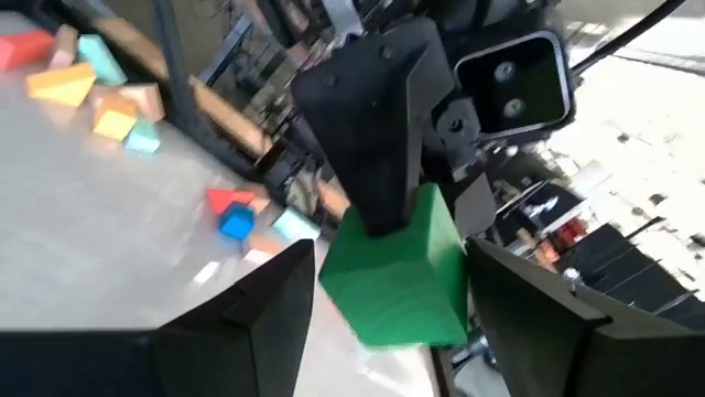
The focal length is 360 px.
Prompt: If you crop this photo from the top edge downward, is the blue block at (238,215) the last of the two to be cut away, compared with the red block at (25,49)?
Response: Yes.

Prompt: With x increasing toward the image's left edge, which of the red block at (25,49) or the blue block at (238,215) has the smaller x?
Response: The blue block.

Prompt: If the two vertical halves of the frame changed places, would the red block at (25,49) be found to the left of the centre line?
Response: No.

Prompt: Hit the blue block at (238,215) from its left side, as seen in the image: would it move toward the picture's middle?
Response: Yes.

